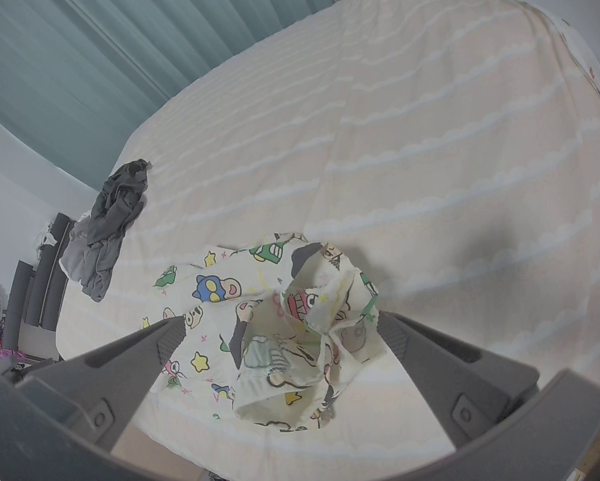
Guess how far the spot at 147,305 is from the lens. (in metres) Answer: About 0.251 metres.
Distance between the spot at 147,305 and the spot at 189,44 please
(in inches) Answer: About 60.4 inches.
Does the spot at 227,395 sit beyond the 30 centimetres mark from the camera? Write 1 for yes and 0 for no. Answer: 0
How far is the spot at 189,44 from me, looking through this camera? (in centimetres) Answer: About 83.2 centimetres.
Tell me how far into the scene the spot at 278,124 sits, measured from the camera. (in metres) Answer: About 0.354 metres.
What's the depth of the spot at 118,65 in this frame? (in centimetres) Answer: About 74.4 centimetres.
